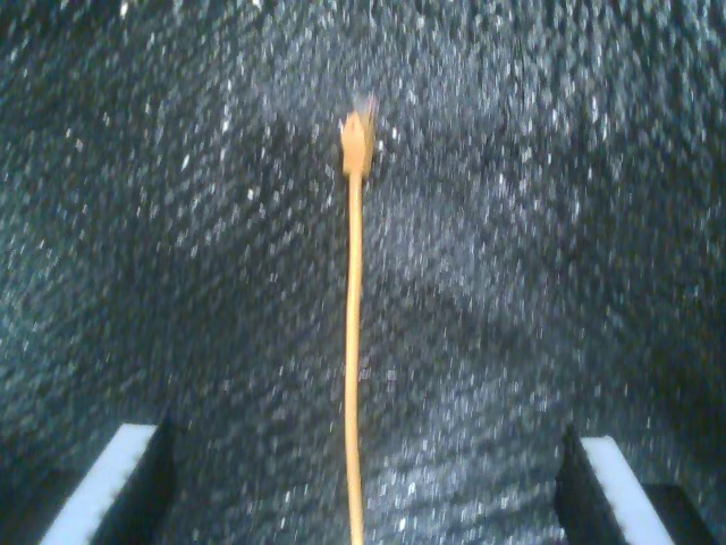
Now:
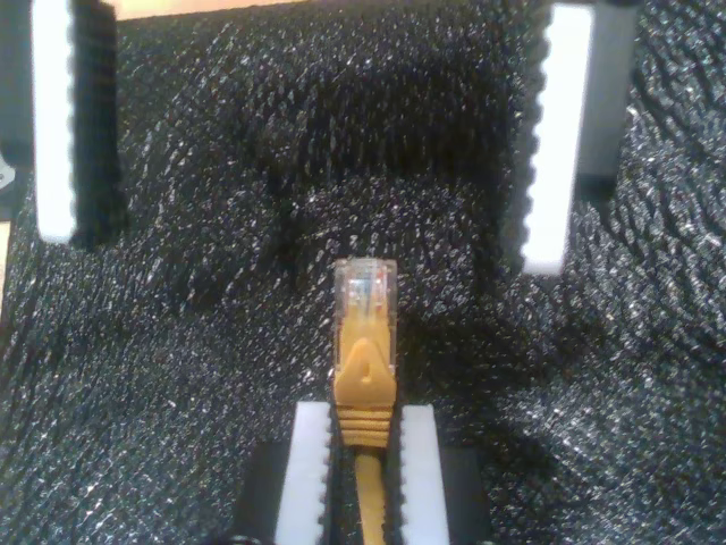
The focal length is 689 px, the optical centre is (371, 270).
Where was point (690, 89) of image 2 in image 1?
out of view
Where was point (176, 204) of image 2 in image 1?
out of view
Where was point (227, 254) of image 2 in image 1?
out of view
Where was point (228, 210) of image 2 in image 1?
out of view
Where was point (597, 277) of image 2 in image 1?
[593, 61]
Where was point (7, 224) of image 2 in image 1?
out of view
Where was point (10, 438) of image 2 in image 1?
out of view
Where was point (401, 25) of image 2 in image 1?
out of view
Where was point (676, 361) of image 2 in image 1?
[649, 161]
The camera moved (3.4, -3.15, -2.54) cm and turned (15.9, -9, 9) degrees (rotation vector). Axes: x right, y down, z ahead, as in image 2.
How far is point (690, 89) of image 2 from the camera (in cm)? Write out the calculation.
Match in image 1: out of view, so can't triangulate
Depth: about 38.2 cm
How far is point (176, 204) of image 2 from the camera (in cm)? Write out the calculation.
Match in image 1: out of view, so can't triangulate
Depth: about 41.2 cm
